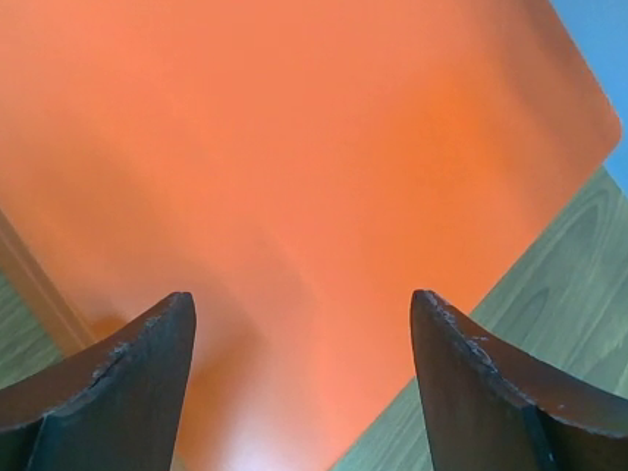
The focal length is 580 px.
Projected onto the approach axis, the distance from the fingertips to the lid at (258,103) comes to 0.097 metres.
The sideways correction needed to align the end effector with the lid at (258,103) is 0.016 metres to the left.
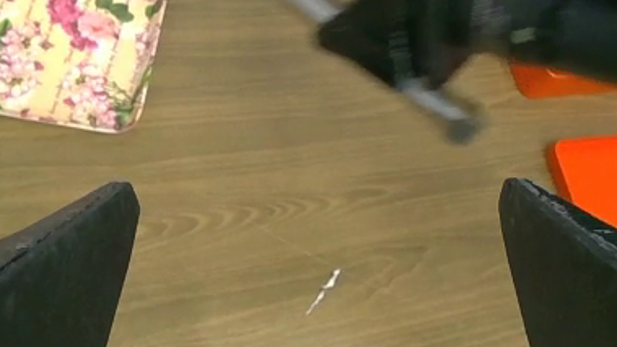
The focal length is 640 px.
Projected onto the approach axis, the distance from the fingertips to the small white scrap at (323,290) comes to 0.144 metres.
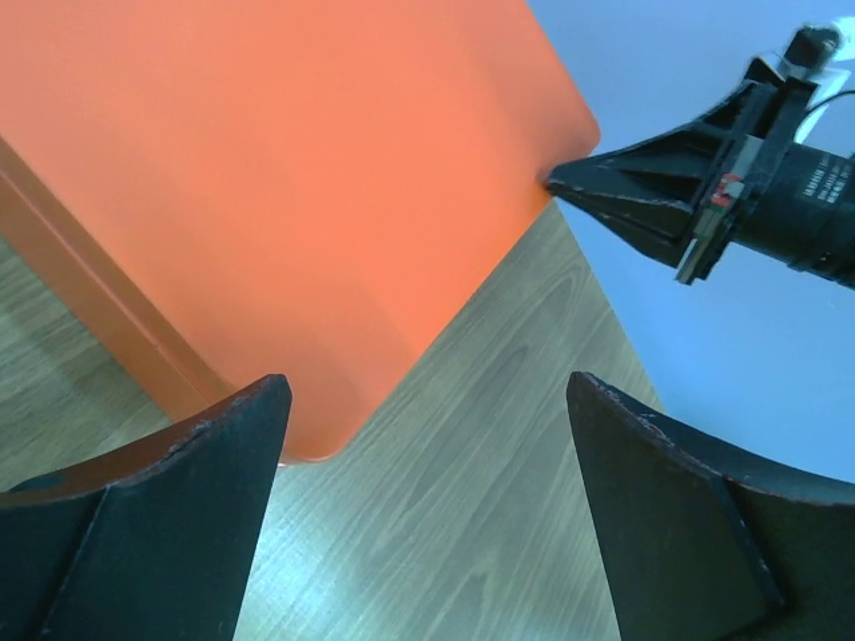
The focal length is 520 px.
Projected onto the approach axis, the distance from the fingertips to the box at (267,202) comes to 0.066 metres.
